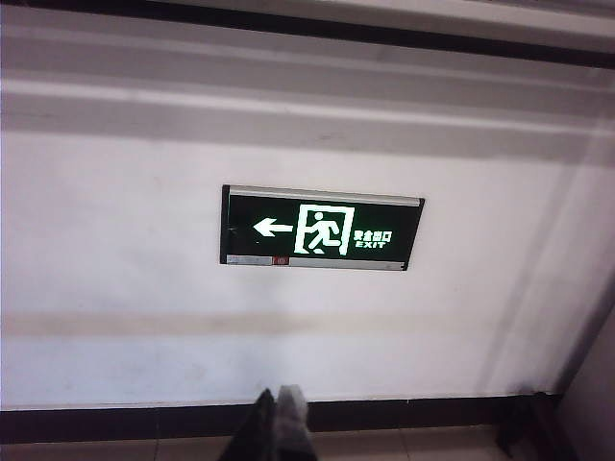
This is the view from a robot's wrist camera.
Please report the distance between the lens and pixel (429,241). Round it.
88 cm
For pixel (182,314) and pixel (51,140), whose distance to the camera is larger?
pixel (182,314)
Estimate how far from the lens pixel (578,207) is. Round it.
88 cm
Is pixel (363,52) farther from the camera than pixel (345,352), or is it the other way around?
pixel (345,352)
what is distance between pixel (51,140) and pixel (345,352)
Round it.
72 cm
Estimate depth: pixel (293,301). Round it.
91 cm
Determine the distance from pixel (182,314) to pixel (578,207). Round it.
83 cm
